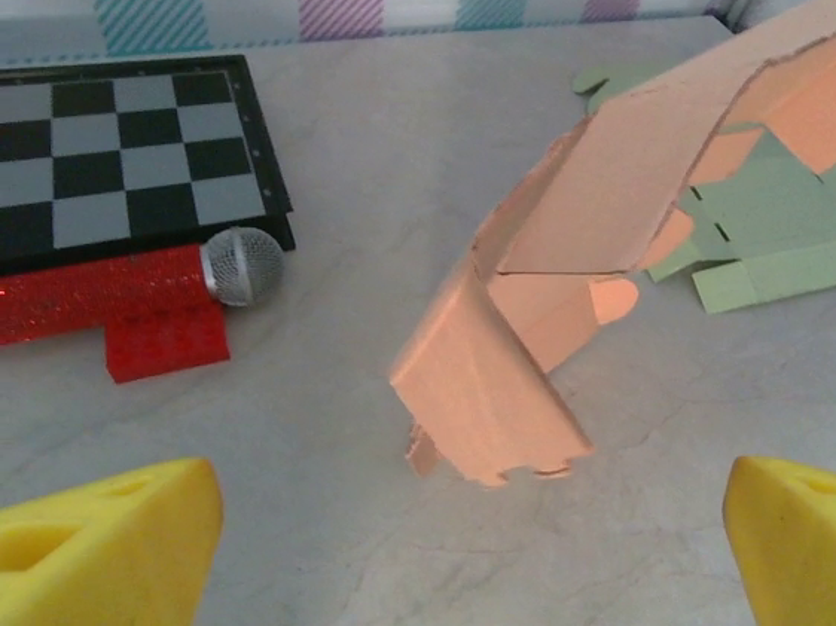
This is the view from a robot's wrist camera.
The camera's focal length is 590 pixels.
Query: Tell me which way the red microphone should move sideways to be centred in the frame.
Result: right
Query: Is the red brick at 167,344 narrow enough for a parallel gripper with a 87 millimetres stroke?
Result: yes
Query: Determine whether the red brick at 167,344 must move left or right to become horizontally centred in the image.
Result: right
